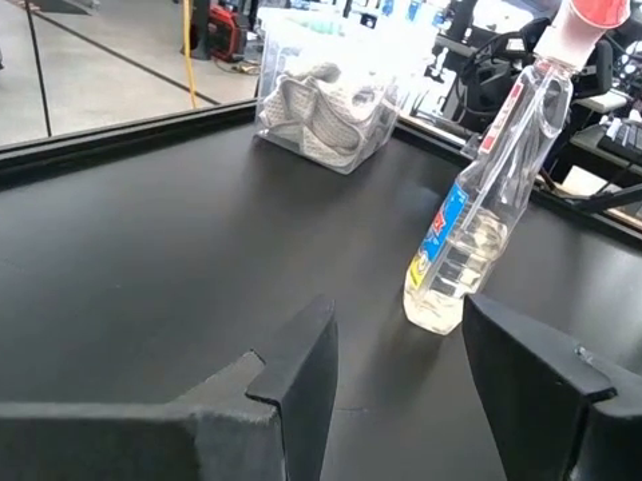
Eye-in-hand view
Let me know the depth of the spot at 617,124. Use m. Round it. 1.05 m
Between the spot at 324,393 and the spot at 286,229, which is at greater depth? The spot at 286,229
What is the distance between the camera and the spot at 174,28 in m? Round it. 4.67 m
